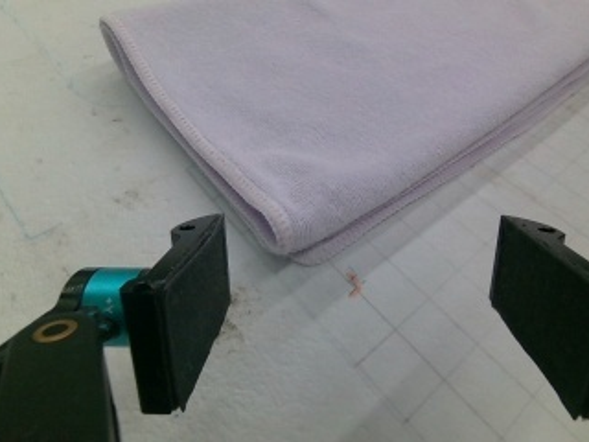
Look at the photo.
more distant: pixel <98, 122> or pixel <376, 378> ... Pixel <98, 122>
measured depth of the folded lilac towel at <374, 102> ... 8.0 inches
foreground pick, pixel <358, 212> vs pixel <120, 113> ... Pixel <358, 212>
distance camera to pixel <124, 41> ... 8.3 inches
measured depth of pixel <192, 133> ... 7.2 inches
